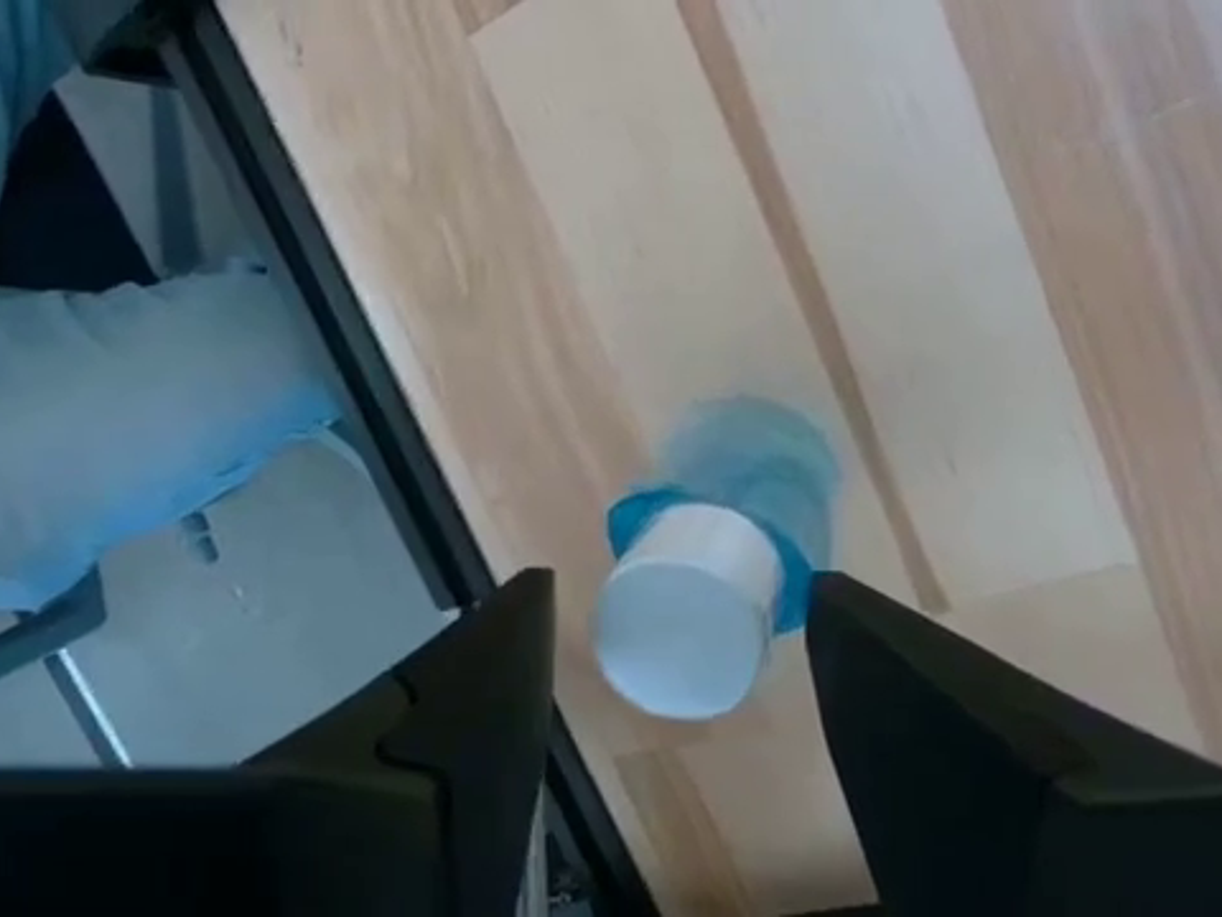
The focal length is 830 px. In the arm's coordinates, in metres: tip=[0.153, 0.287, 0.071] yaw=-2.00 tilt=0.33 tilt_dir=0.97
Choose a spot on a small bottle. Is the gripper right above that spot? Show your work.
Small bottle: pixel (703, 584)
Where the gripper would land: (683, 601)
Error right in the picture: about 0.003 m
Error up in the picture: about 0.005 m
Picture right, in the arm's axes = (cos(yaw), sin(yaw)) = (cos(-2.00), sin(-2.00)) = (-0.416, -0.909)
Picture up, in the arm's axes = (-sin(yaw), cos(yaw)) = (0.909, -0.416)
Move = error right * picture right + error up * picture up = 0.003 * (-0.416, -0.909) + 0.005 * (0.909, -0.416) = (0.003, -0.005) m
Target = tip + move = (0.153, 0.287) + (0.003, -0.005) = (0.156, 0.282) m
Length of the move = sqrt(0.003^2 + (-0.005)^2) = 0.006 m
Lined up (within 0.02 m)? 0.006 < 0.02, so yes
